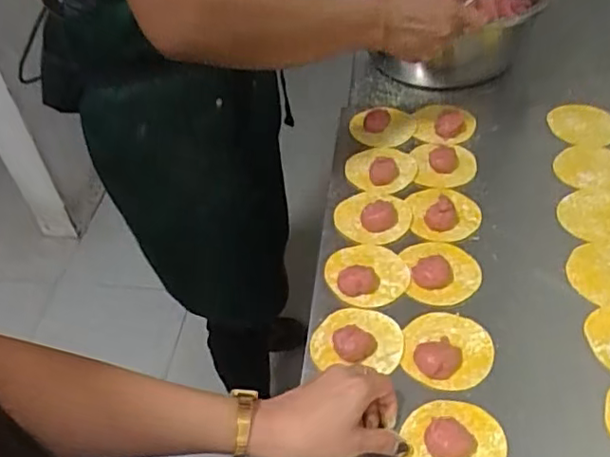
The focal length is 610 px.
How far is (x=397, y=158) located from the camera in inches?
28.53

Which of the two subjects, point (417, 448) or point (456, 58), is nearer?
point (417, 448)

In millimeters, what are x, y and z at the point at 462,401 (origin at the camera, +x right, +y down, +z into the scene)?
(134, 148, 526)

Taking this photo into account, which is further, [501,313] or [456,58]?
[456,58]

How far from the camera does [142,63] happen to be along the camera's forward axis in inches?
27.22

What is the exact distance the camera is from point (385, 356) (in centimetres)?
56.3

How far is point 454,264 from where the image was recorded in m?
0.620

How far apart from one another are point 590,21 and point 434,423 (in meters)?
0.827

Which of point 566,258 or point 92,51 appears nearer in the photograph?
point 566,258

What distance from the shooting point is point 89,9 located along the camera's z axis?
699mm

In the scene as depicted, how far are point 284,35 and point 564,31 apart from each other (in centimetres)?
66.6

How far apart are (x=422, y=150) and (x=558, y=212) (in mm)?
173

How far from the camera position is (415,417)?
513 mm

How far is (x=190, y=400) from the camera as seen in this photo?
422mm

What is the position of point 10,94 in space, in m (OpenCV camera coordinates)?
(-0.762, -0.348, 1.578)

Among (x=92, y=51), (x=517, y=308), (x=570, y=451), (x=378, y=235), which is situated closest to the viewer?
(x=570, y=451)

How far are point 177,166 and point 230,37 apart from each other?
11.82 inches

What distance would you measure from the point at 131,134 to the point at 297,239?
0.816 m

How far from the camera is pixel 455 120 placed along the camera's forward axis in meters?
0.723

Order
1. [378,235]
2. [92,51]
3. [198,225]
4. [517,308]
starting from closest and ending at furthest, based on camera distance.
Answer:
[517,308], [378,235], [92,51], [198,225]

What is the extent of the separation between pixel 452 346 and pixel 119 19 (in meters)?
0.488

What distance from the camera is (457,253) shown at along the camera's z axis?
0.631 m

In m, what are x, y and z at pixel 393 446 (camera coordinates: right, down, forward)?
(0.071, 0.175, 0.495)
